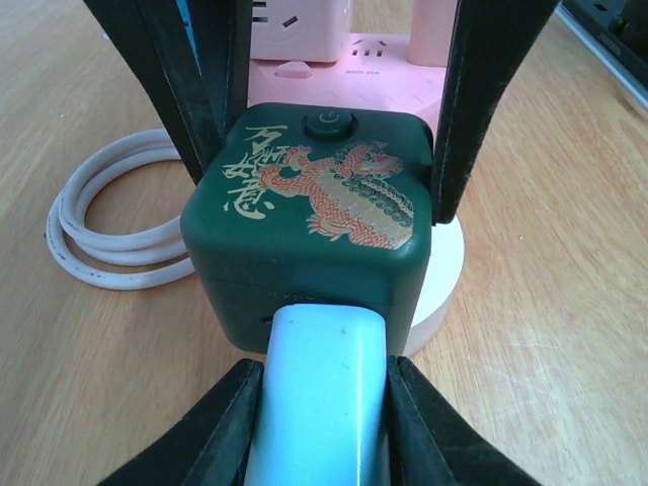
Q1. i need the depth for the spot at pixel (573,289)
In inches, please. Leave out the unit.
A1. 6.8

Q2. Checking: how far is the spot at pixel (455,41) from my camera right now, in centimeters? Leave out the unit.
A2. 7.1

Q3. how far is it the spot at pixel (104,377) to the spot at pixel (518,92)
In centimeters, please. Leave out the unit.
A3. 30.2

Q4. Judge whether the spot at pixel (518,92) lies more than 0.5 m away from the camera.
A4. No.

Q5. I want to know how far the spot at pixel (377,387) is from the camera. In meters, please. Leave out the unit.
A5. 0.082

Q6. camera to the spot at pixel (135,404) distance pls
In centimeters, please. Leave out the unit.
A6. 14.7

